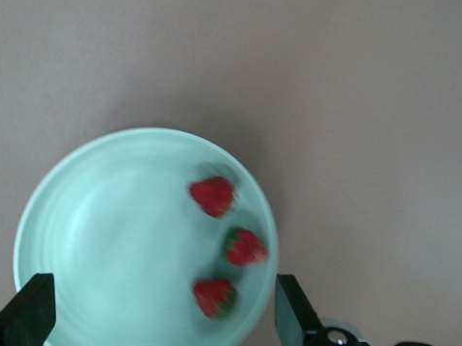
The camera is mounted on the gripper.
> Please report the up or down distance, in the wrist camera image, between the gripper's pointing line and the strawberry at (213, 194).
Up by 1.2 cm.
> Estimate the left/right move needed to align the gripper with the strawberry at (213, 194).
Right by 2.8 cm.
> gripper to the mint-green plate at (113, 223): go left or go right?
Left.
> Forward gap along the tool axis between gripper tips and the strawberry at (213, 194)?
11.9 cm.
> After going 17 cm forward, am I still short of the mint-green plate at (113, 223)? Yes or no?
No.
